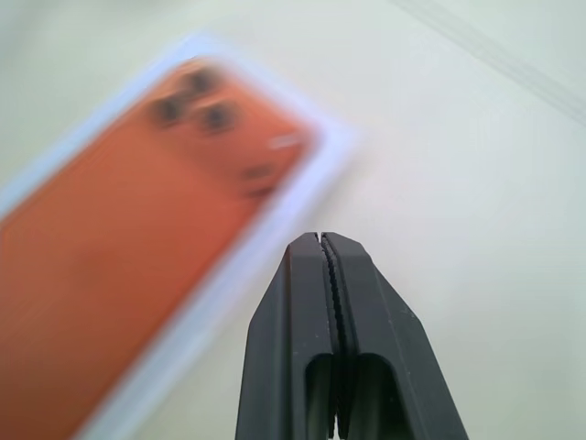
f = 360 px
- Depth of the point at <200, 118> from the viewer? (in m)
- 0.16m
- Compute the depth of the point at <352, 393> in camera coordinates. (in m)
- 0.06m
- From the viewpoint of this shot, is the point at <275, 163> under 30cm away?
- yes
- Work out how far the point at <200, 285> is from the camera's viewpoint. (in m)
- 0.14m
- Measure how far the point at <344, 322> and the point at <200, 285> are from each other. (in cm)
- 9cm
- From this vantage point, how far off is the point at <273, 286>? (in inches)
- 3in
